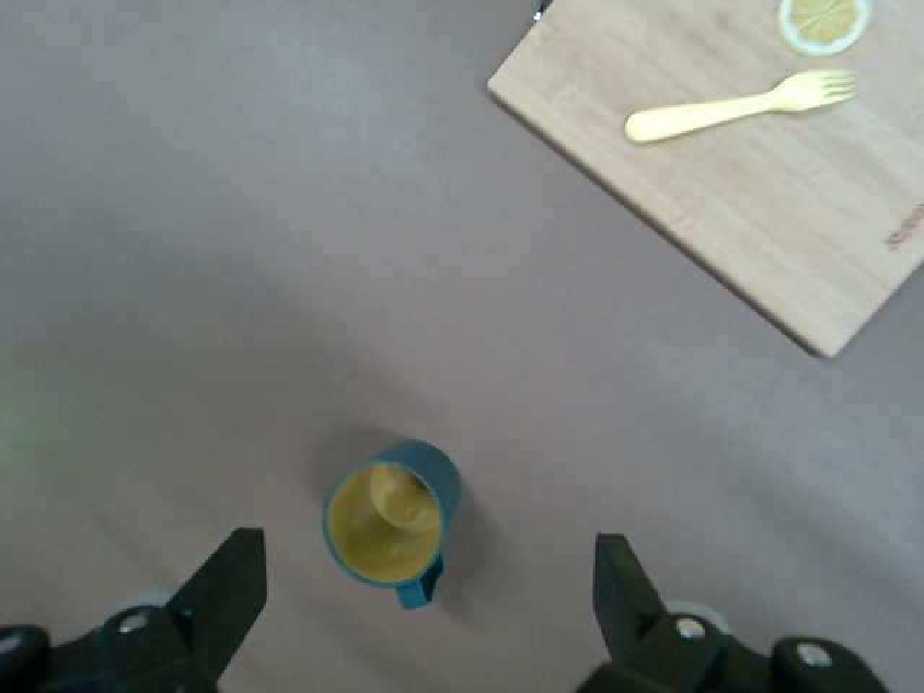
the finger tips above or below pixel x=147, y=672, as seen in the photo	above
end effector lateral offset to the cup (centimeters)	left: 5.1
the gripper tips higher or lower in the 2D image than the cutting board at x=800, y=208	lower
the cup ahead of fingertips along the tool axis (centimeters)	27.9
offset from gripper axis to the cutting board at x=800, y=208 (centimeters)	right: 25.3; up: 14.5
